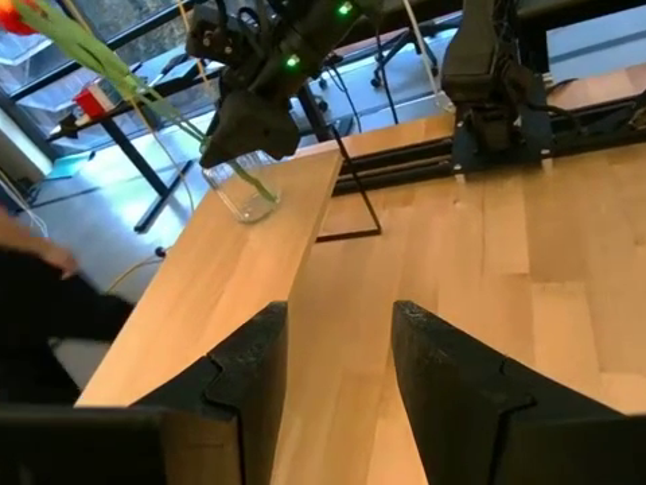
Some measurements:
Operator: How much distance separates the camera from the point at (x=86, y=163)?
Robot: Its depth is about 196.3 inches.
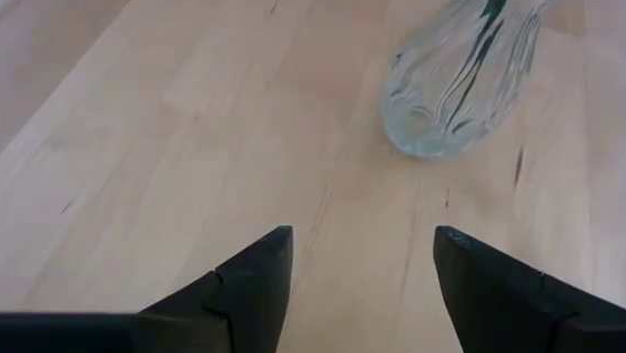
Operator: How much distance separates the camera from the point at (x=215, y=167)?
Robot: Its depth is about 6.8 inches.
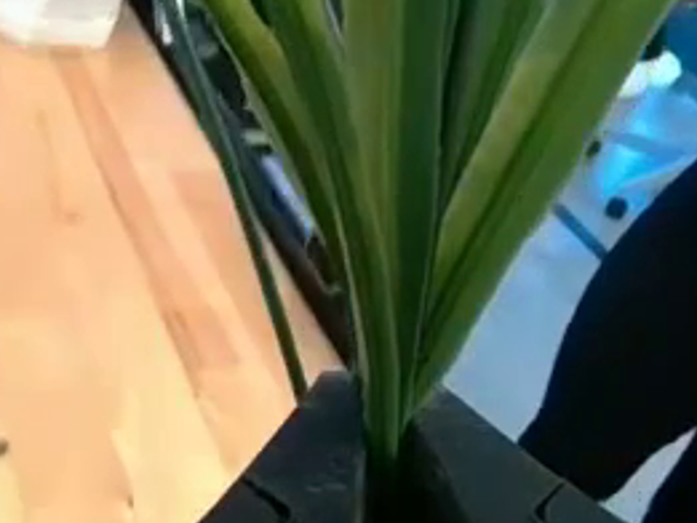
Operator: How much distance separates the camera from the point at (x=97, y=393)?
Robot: Its depth is about 16.2 inches.
